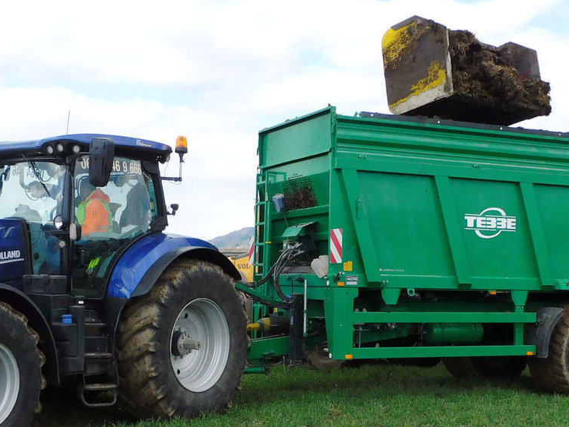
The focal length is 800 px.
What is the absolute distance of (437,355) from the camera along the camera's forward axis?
853 cm

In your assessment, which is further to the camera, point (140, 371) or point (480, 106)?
point (480, 106)

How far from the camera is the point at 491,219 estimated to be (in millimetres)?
8847

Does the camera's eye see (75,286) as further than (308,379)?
No

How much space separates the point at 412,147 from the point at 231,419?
3434 mm

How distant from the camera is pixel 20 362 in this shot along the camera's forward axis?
18.9ft

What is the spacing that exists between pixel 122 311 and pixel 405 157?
3.41 metres

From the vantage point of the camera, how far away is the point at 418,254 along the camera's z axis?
27.8 ft

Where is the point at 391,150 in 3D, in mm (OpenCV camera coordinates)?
(1103, -643, 8398)

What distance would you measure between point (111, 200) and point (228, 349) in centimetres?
174

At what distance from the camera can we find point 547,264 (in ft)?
29.8

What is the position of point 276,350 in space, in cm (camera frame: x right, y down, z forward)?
(-9, 139, 805)

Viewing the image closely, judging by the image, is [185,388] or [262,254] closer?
[185,388]

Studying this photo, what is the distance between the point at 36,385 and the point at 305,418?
8.13 feet

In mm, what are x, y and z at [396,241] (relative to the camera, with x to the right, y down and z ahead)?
(1157, 303, 8361)

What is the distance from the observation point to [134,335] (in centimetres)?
671

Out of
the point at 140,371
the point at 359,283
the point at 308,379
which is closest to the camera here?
the point at 140,371

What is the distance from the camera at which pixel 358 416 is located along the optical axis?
7.34 metres

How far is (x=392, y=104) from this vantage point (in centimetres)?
960

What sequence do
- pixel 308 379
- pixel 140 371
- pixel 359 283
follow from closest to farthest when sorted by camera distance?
pixel 140 371, pixel 359 283, pixel 308 379

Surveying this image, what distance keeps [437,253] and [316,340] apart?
62.9 inches

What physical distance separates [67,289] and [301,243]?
8.99 ft

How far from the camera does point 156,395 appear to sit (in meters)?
6.71
